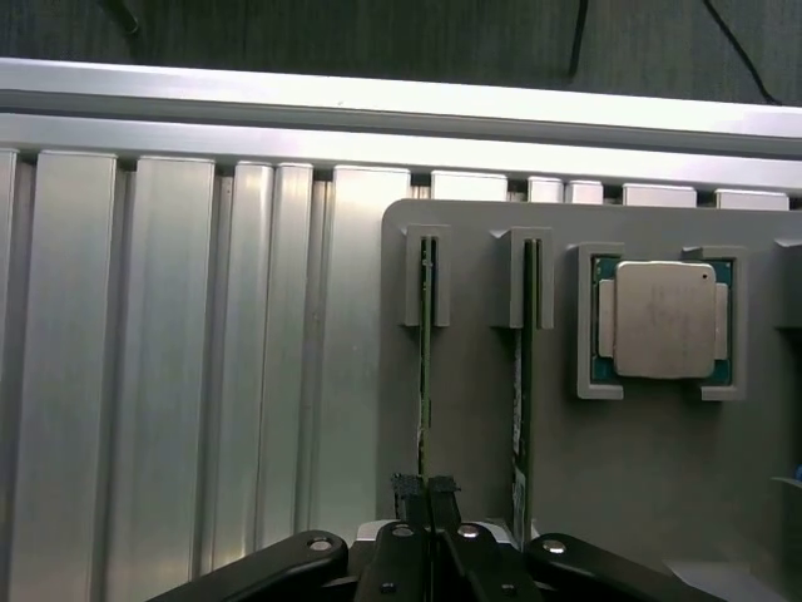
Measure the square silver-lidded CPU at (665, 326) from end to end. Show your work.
Actual size ≈ 4.3 cm
Opposite edges: (665, 262), (665, 378)
Size in pixels = 378 − 262 = 116 px
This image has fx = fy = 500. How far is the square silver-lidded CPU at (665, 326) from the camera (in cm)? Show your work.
Distance = focal length × actual size / size in pixels = 500 × 4.3 / 116 = 18.5 cm
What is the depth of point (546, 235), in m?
0.17
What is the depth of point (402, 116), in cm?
20.3
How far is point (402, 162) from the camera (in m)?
0.20
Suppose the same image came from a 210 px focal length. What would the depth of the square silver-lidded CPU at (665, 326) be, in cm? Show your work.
Distance = focal length × actual size / size in pixels = 210 × 4.3 / 116 = 7.8 cm
